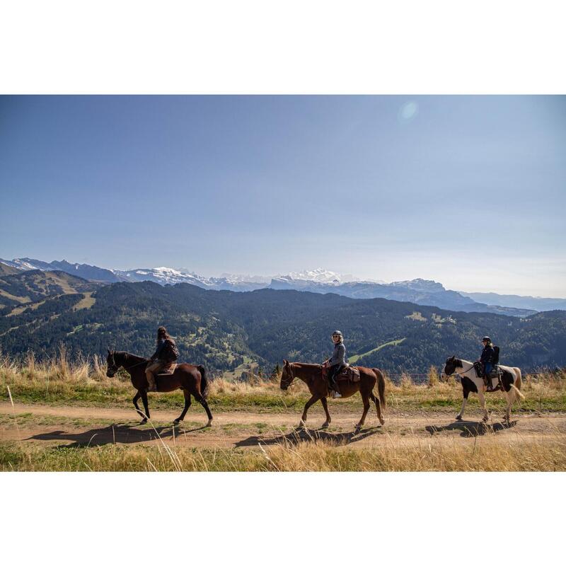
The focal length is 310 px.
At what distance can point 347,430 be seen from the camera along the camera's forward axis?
949 centimetres

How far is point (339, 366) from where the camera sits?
9.96 meters

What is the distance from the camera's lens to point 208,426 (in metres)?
9.75

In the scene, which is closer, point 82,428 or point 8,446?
point 8,446

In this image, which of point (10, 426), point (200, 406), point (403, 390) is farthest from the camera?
point (403, 390)

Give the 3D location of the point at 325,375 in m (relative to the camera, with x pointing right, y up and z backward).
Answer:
(1.35, -2.95, -10.07)

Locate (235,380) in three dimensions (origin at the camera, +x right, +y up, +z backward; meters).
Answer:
(-2.58, -5.26, -17.02)

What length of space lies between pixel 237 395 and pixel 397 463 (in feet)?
26.8

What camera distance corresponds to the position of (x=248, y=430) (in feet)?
31.2

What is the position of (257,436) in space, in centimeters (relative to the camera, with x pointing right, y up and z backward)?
(-72, -437, -898)

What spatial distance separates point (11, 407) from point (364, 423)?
11.9 m

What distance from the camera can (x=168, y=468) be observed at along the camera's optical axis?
20.5 ft

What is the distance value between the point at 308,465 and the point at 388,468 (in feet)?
5.45

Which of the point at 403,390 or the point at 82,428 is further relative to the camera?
the point at 403,390

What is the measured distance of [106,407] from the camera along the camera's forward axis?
11.4 metres

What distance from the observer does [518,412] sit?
37.2 ft

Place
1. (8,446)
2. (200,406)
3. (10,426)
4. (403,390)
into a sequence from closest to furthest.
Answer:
(8,446), (10,426), (200,406), (403,390)

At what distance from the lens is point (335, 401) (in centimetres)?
1317

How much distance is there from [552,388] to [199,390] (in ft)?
52.1

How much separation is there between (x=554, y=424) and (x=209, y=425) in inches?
432

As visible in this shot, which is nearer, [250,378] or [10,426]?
[10,426]

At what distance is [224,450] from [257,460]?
5.34 feet

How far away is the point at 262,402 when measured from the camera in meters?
12.6
